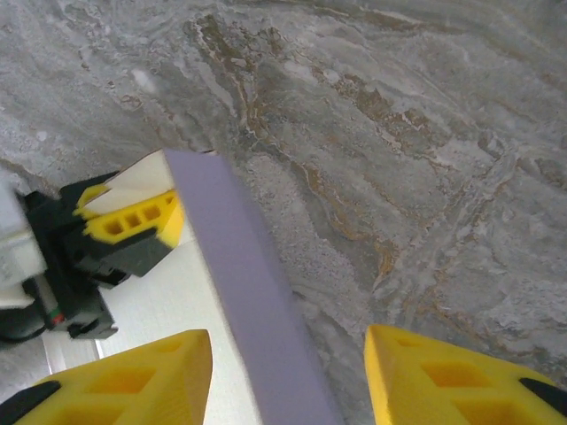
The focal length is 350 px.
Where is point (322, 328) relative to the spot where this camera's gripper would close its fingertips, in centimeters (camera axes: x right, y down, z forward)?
(3.2, 6.7, 21.4)

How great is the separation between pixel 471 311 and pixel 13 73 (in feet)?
1.646

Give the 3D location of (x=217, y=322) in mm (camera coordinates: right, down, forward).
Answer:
(-60, 99, 310)

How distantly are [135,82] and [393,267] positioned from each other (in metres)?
0.309

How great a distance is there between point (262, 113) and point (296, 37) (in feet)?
0.289

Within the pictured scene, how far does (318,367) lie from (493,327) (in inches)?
6.28

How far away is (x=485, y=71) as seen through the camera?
13.31 inches

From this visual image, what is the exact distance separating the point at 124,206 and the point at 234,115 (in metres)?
0.166

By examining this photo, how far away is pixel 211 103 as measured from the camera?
13.41 inches

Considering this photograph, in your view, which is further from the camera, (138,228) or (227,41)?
(227,41)

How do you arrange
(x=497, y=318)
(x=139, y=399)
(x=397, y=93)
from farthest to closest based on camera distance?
(x=397, y=93)
(x=497, y=318)
(x=139, y=399)

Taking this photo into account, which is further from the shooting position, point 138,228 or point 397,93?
point 397,93

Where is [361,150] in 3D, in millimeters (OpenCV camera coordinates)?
(73, -59, 330)

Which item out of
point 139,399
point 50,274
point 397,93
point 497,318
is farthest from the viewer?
point 397,93

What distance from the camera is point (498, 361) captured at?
0.230 feet

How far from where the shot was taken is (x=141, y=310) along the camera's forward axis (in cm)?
31.3

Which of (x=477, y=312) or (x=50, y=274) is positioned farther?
(x=477, y=312)

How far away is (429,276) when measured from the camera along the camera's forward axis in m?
0.312

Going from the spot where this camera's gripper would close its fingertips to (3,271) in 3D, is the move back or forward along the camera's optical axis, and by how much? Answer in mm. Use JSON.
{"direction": "forward", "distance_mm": 56}

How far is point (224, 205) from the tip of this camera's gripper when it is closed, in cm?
9.1

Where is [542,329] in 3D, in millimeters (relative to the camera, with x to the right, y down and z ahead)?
(228, 103, 302)

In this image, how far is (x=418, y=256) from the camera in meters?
0.314

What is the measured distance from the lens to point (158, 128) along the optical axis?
1.110 ft

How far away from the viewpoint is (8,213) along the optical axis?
0.141m

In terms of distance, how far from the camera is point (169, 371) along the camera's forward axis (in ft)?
0.223

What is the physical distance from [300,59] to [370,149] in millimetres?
115

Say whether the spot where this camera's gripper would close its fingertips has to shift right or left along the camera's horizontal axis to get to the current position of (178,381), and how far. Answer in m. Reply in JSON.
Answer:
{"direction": "left", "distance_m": 0.022}
